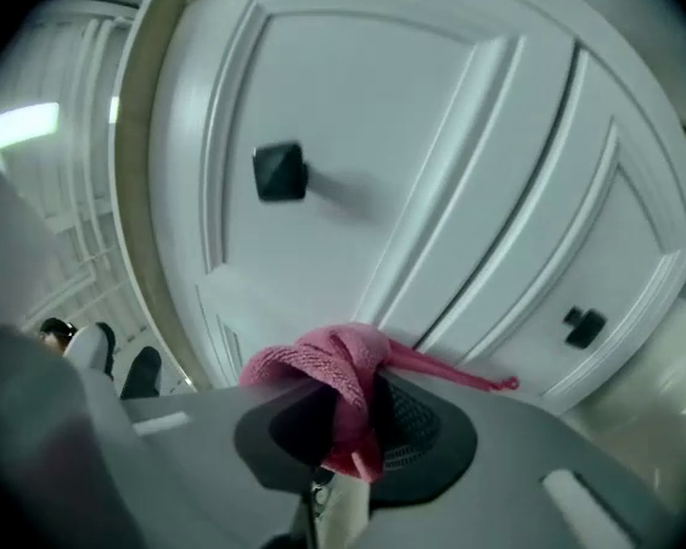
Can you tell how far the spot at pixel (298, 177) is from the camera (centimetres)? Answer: 8.1 centimetres
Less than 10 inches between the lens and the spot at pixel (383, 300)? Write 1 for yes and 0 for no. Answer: 1
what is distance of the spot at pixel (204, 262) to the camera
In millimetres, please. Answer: 147 millimetres
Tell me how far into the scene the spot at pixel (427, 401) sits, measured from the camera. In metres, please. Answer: 0.059 metres
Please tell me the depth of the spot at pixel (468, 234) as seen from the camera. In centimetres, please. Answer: 7.9 centimetres
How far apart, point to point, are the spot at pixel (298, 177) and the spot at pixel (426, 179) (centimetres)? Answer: 6.1 centimetres
